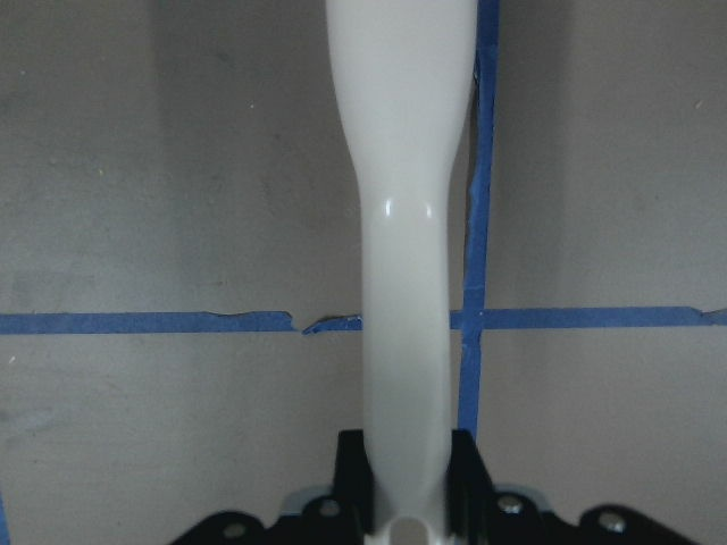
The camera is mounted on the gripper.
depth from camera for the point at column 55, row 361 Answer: Around 0.244 m
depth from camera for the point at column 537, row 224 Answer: Around 0.233 m
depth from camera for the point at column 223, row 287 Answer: Around 0.237 m
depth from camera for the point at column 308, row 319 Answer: Around 0.242 m
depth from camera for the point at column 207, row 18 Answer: Around 0.208 m
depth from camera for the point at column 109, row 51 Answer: Around 0.211 m
